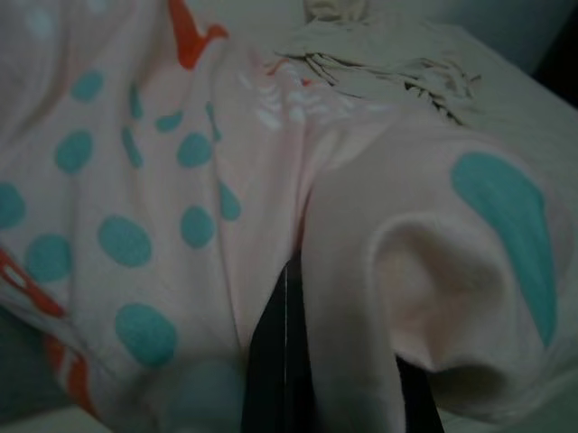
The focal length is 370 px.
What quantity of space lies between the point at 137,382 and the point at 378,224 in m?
0.065

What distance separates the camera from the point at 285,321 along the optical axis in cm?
7.6

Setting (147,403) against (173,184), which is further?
(173,184)

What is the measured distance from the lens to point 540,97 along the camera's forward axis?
865 millimetres

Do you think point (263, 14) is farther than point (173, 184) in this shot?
Yes

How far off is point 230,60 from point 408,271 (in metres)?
0.123

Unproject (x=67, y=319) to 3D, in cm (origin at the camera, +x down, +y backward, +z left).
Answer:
(2.6, -9.0, 5.4)

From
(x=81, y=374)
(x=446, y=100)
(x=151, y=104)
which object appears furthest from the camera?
(x=446, y=100)

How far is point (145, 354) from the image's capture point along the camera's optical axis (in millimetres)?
83

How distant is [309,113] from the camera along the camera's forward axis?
14.5 centimetres

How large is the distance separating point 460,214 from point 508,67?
1082mm

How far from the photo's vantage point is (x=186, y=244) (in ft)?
0.312

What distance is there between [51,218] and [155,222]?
2.8 centimetres

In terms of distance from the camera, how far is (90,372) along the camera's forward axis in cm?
8.7

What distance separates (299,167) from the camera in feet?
0.387

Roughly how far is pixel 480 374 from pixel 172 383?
0.208ft

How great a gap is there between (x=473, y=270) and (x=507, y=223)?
0.046 ft

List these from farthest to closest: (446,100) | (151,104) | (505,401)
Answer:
1. (446,100)
2. (151,104)
3. (505,401)

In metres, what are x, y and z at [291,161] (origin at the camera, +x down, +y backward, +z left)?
(-0.017, -0.119, -0.001)

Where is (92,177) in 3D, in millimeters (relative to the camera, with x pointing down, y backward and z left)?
(-10, -101, 54)

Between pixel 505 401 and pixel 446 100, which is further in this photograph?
pixel 446 100

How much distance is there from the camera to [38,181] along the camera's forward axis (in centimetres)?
10.1

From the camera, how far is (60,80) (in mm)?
120
